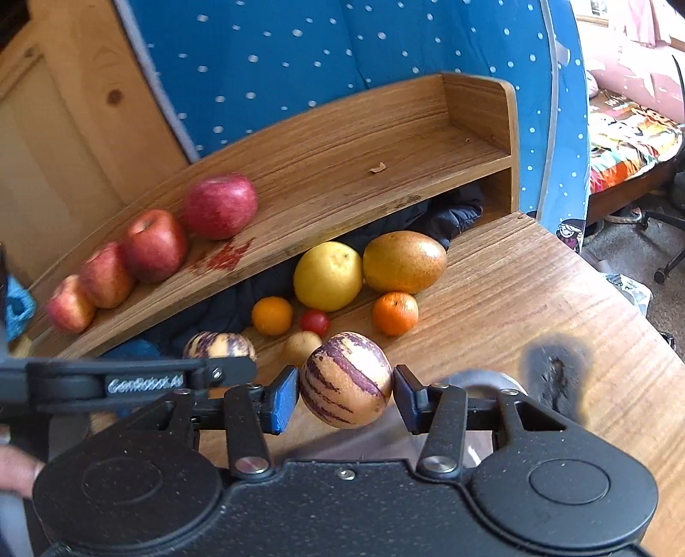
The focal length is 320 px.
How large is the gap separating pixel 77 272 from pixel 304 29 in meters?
0.368

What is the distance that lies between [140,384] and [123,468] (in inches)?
2.75

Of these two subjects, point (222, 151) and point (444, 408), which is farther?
point (222, 151)

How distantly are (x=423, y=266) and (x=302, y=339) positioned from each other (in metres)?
0.107

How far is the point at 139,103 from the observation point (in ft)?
0.734

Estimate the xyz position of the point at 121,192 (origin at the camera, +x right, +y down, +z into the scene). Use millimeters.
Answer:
(-247, -113, 275)

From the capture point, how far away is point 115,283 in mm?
254

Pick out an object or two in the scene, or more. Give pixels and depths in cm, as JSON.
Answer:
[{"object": "wooden table", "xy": [535, 300], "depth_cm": 22.4}]

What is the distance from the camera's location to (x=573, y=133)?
29.6 cm

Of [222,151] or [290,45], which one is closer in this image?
[290,45]

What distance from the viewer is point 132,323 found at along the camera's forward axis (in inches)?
9.86

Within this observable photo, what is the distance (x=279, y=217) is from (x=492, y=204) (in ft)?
0.717

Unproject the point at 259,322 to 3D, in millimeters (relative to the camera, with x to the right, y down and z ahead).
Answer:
(-74, 24, 267)

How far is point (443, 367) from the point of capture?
21.5cm

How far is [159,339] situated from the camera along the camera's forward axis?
0.896ft

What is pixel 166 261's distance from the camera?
10.05 inches

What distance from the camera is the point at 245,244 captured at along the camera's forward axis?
10.65 inches

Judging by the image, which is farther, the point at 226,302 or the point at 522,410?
the point at 226,302
